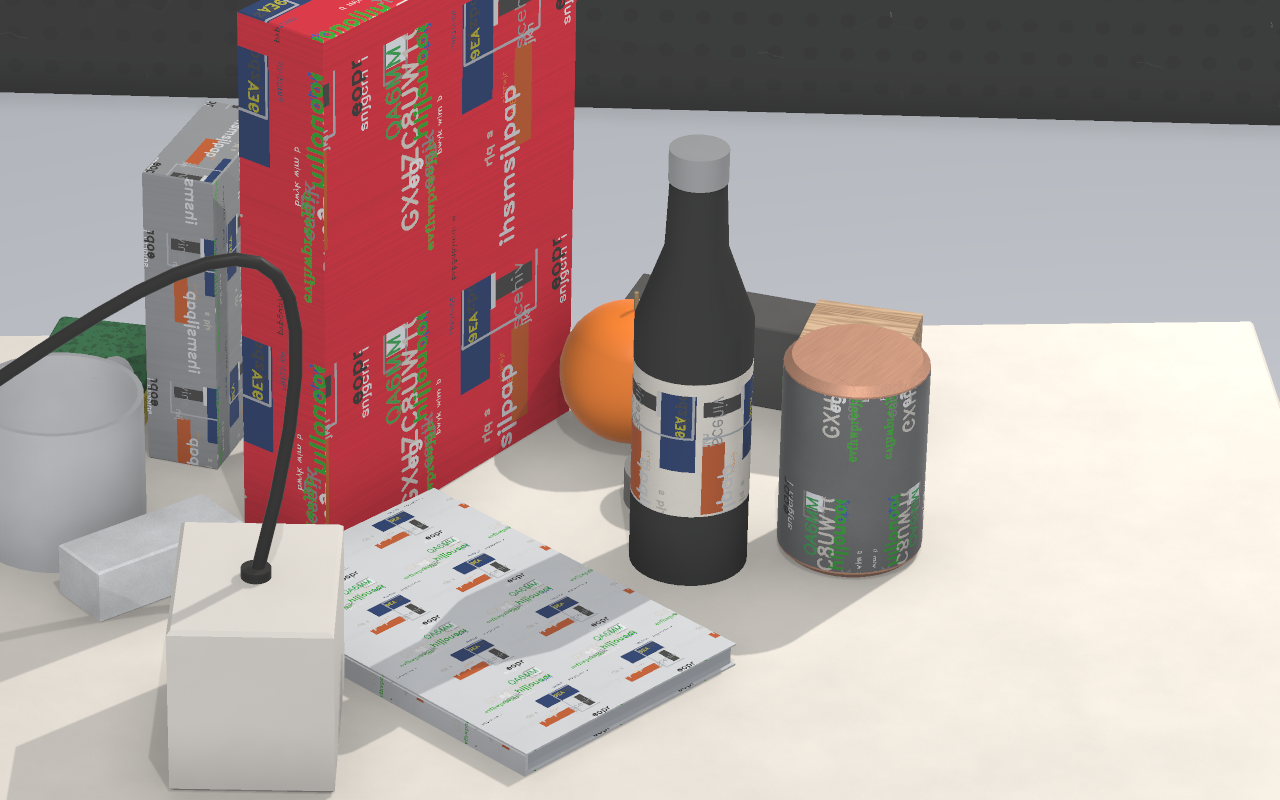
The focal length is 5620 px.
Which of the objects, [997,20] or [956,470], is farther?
[997,20]

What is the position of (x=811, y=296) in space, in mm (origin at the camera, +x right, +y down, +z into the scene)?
(155, -94, 5090)

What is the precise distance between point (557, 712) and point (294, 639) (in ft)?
0.50

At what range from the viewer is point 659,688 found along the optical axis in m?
2.73

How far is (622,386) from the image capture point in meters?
2.91

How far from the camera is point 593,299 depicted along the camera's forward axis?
5.08 meters

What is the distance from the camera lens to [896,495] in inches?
111.03

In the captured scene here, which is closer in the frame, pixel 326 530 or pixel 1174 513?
pixel 326 530

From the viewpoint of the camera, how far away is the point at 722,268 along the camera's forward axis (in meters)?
2.76

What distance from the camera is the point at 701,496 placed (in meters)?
2.81

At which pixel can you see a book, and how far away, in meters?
(507,634), 2.761 meters

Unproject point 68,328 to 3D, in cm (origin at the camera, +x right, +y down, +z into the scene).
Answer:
(-26.4, -3.3, 259.5)

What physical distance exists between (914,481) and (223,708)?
0.40 m

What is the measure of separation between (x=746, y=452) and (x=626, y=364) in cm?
12.3

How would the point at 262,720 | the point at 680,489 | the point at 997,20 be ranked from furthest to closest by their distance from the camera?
the point at 997,20 > the point at 680,489 > the point at 262,720

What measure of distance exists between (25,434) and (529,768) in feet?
1.05

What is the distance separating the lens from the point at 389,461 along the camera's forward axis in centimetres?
286.4

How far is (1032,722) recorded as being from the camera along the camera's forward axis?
272.3cm
